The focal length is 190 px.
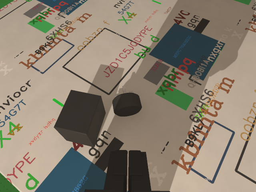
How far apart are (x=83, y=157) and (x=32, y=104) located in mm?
126

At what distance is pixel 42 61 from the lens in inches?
13.91

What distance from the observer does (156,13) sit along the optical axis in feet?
1.369

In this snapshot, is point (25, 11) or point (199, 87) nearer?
point (199, 87)

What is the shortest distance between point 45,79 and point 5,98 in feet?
0.227

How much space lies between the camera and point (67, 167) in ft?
0.845

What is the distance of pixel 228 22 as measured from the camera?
0.398 m

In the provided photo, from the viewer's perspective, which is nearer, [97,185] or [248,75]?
[97,185]

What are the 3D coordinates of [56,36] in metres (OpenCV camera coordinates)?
(-0.145, -0.121, 0.387)

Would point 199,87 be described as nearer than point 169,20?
Yes

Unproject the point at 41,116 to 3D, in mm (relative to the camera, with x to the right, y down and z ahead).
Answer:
(-134, 32, 297)

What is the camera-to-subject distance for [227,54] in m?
0.354

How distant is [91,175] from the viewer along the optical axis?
0.252 m

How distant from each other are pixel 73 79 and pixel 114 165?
8.89 inches

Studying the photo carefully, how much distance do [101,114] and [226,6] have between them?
37.3 cm

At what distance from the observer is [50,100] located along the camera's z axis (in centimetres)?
31.1

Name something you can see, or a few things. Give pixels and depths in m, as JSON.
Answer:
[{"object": "block", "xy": [81, 118], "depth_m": 0.235}, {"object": "plug", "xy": [126, 103], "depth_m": 0.263}]

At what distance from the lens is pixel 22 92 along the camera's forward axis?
0.319 metres
